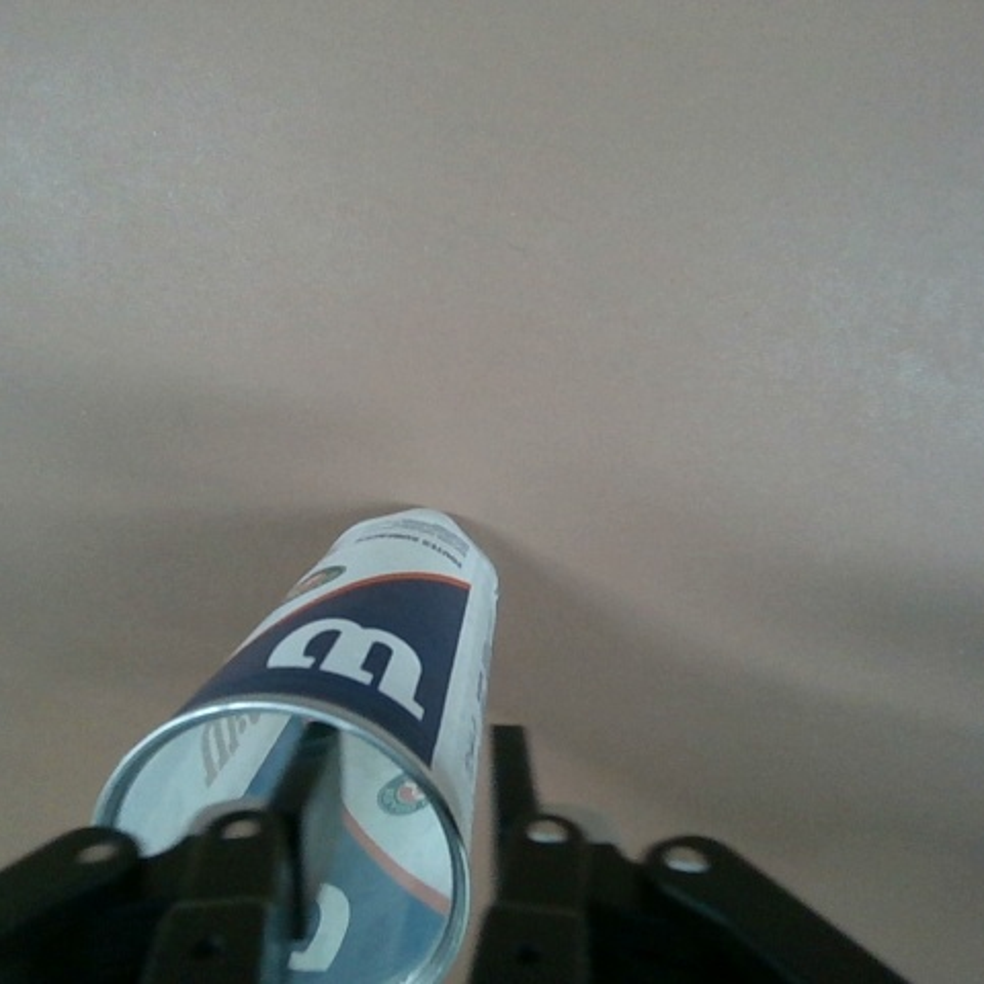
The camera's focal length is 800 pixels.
In the direction the gripper is pointing, how far off is the can (centimetres)?
Answer:
0.8 cm
The can, left or right of the fingertips, and how much (centimetres)?
Answer:
Left 0.8 cm
